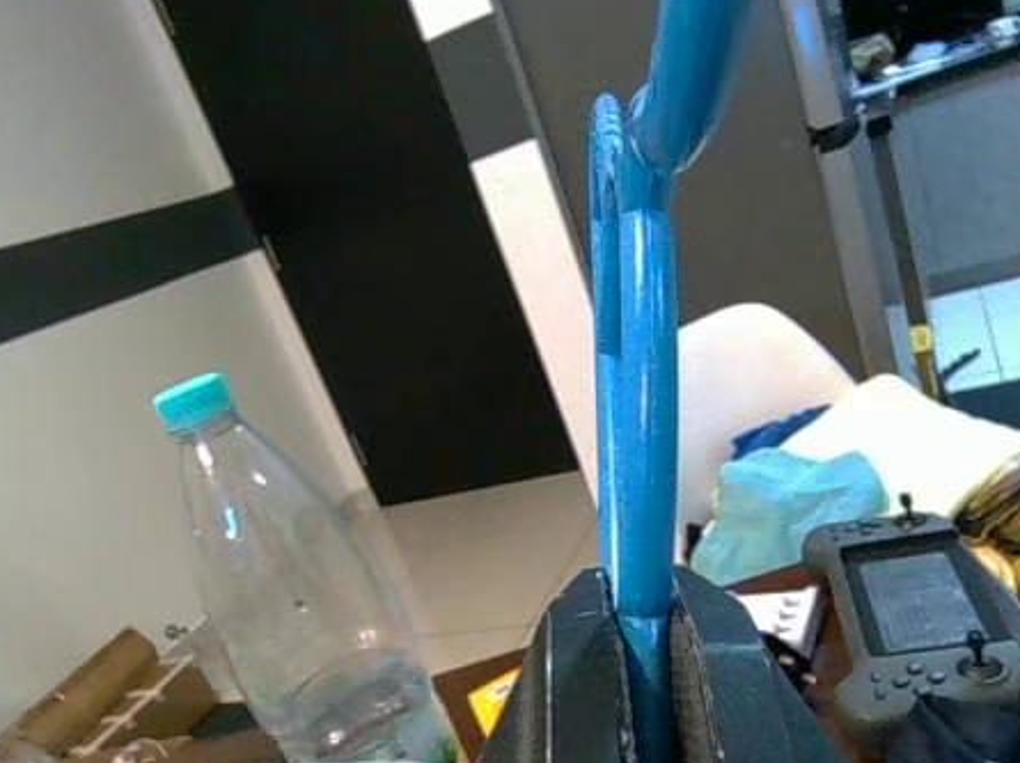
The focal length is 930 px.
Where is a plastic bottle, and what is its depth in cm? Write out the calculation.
Position in the image: (312, 626)
Edge pixels: (211, 618), (365, 551)
Size in the image = sqrt((365 - 211)^2 + (618 - 551)^2) = 168 px
Physical size ≈ 7.1 cm
Distance from the camera = focal length * physical size / size in the image = 930 * 7.1 / 168 = 39.3 cm
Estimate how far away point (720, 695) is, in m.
0.077
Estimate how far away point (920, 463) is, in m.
1.027
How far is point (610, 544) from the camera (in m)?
0.093
